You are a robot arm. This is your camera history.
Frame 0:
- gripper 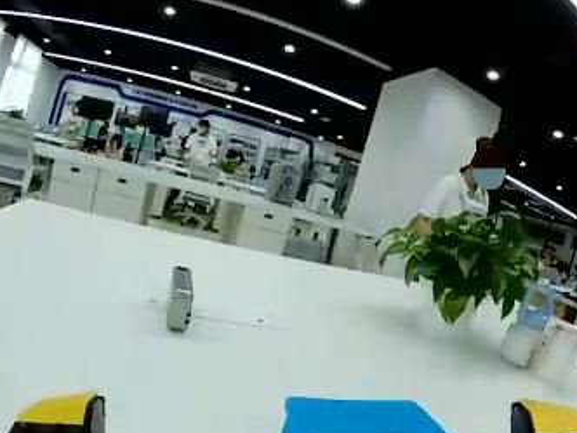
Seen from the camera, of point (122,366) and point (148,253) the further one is point (148,253).
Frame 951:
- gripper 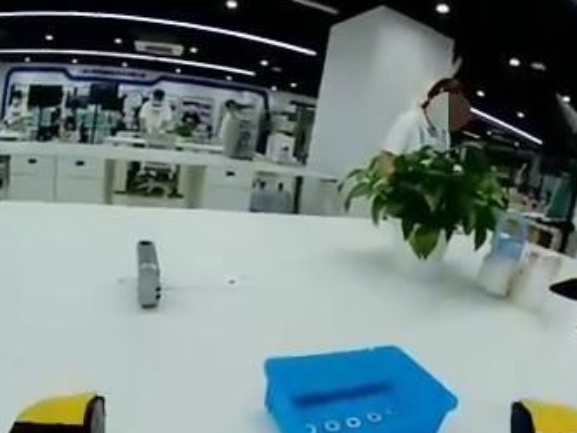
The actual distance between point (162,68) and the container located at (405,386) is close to 5733 mm.
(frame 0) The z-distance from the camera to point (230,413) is 348 mm.
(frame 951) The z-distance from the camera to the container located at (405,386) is 366 mm.
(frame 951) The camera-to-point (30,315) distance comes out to 399 mm.
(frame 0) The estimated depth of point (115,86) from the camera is 4827 mm.
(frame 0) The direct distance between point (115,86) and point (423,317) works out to 5434 mm.
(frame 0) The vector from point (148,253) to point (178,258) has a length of 72 mm.
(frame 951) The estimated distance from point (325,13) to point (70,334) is 4125 mm.
